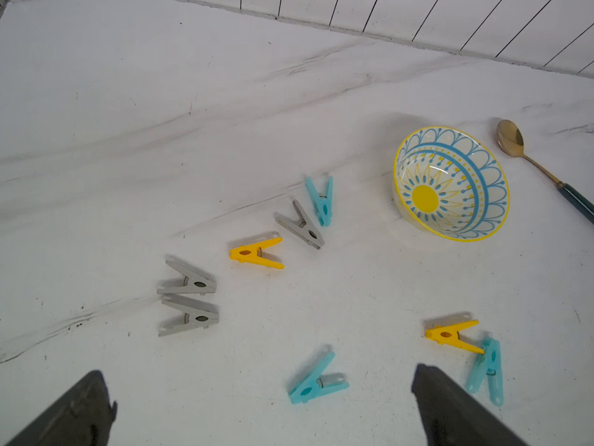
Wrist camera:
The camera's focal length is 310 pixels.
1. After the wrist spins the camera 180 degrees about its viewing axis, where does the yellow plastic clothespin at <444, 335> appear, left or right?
left
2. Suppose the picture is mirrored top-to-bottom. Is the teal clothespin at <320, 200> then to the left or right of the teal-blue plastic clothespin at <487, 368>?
left
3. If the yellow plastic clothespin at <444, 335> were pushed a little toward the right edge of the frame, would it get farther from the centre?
yes
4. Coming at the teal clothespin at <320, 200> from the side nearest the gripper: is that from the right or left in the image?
left
